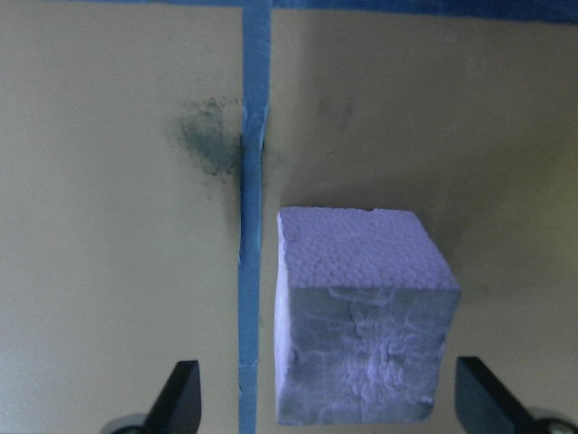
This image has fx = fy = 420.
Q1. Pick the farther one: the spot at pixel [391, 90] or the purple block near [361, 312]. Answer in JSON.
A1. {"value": "spot at pixel [391, 90]"}

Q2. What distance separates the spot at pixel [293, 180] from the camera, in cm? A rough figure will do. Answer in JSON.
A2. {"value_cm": 17}

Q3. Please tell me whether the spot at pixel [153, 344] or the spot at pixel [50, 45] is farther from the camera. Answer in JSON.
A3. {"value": "spot at pixel [153, 344]"}

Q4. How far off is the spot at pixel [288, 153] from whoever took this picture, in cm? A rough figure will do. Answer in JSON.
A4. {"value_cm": 17}

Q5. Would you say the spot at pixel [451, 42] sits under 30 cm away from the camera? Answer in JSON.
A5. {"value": true}

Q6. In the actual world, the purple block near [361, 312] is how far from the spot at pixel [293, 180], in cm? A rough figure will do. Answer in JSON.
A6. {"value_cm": 6}

